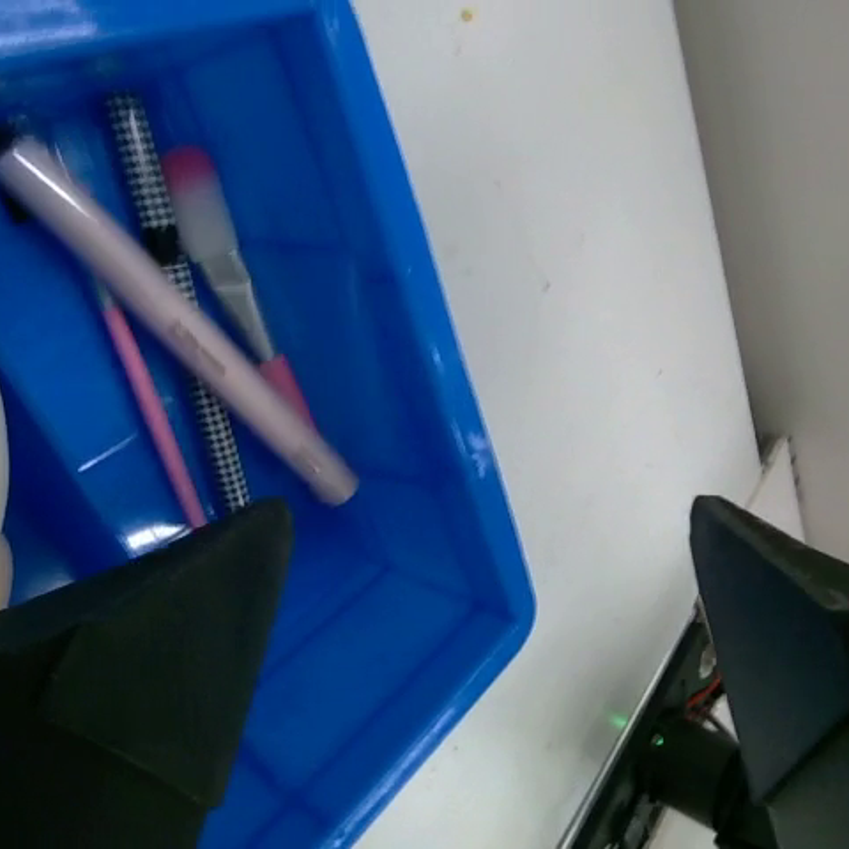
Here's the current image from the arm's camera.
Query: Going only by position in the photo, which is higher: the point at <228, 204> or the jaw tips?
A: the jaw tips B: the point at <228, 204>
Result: B
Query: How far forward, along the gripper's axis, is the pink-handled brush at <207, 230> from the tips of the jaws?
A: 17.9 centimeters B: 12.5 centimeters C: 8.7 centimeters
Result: C
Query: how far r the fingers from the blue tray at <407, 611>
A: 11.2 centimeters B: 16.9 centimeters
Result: A
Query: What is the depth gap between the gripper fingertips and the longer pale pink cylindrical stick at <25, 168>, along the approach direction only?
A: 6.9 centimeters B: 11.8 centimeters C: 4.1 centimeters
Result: A
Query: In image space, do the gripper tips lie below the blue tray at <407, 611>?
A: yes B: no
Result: B
